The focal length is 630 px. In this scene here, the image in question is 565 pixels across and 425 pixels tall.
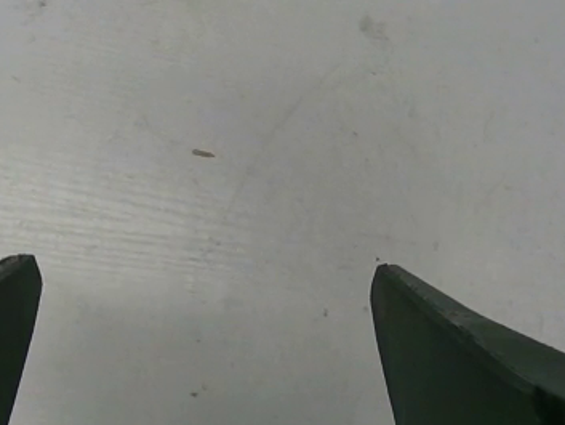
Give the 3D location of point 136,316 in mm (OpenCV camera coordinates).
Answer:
(-79, 56, 337)

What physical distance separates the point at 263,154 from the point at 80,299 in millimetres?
129

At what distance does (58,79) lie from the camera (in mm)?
339

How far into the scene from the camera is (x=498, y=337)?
99 millimetres

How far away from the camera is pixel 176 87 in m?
0.35

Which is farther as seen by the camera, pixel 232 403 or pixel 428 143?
pixel 428 143

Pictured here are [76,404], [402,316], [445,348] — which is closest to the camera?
[445,348]

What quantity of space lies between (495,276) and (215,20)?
0.22 meters

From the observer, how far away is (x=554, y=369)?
8.8 cm

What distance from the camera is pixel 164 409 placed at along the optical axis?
335 mm

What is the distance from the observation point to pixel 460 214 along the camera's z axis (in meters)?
0.38

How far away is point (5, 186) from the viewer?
0.33m

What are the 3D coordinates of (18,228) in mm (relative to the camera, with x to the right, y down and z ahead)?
(-142, 9, 327)

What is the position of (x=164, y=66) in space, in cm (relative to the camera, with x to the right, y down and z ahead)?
(-6.8, -8.3, 35.3)

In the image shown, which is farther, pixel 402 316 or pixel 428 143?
pixel 428 143

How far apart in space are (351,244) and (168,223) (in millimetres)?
105

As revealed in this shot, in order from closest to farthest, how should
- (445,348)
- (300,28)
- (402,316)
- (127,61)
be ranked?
(445,348) → (402,316) → (127,61) → (300,28)

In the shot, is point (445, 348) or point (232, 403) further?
point (232, 403)

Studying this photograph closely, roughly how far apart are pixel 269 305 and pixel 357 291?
5.2 cm

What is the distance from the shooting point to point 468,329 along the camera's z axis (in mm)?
103

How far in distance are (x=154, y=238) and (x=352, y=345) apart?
0.416ft

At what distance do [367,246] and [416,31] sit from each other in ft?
0.44

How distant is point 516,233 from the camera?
391mm
